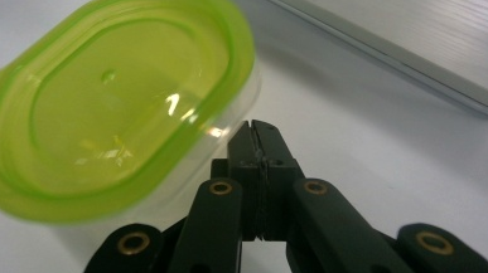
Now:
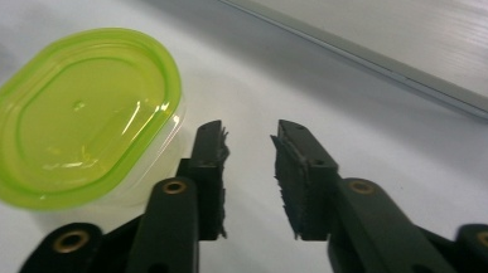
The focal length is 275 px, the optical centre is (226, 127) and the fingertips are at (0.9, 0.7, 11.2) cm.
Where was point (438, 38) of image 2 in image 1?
[439, 19]
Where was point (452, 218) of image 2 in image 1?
[438, 221]
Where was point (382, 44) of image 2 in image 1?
[379, 24]
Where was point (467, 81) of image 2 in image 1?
[468, 70]
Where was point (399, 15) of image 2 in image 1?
out of view
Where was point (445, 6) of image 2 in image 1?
out of view
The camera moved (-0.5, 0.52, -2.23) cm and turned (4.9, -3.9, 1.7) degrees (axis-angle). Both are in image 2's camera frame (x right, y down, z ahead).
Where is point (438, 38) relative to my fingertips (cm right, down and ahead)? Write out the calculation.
In image 1: (439, 19)
Lens distortion: small
Corrected for the turn = (439, 19) rotated by (-4.9, 3.9, -1.7) degrees = (460, 33)
Shift in x = 460 − 438 = 22 px
Pixels from centre = 460 − 226 = 234 px
Depth = (focal length × move right − pixels from centre × move ahead) ÷ shift = (275 × (-0.5) − 234 × (-2.23)) ÷ 22 = (-137.5 − (-521.82)) ÷ 22 = 384.32 ÷ 22 = 17.5 cm
Right of the camera ≈ 13.6 cm
Down from the camera ≈ -5.8 cm
From the fingertips = (right, down, depth) − fingertips = (13.6, -5.8, 17.5) − (0.9, 0.7, 11.2) = (12.7, -6.5, 6.3) cm
Between the fingers? no
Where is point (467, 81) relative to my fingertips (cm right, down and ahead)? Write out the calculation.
In image 1: (468, 70)
Lens distortion: small
Corrected for the turn = (468, 70) rotated by (-4.9, 3.9, -1.7) degrees = (498, 84)
Shift in x = 498 − 467 = 31 px
Pixels from centre = 498 − 226 = 272 px
Depth = (focal length × move right − pixels from centre × move ahead) ÷ shift = (275 × (-0.5) − 272 × (-2.23)) ÷ 31 = (-137.5 − (-606.56)) ÷ 31 = 469.06 ÷ 31 = 15.1 cm
Right of the camera ≈ 13.4 cm
Down from the camera ≈ -2.6 cm
From the fingertips = (right, down, depth) − fingertips = (13.4, -2.6, 15.1) − (0.9, 0.7, 11.2) = (12.5, -3.3, 3.9) cm
Between the fingers? no
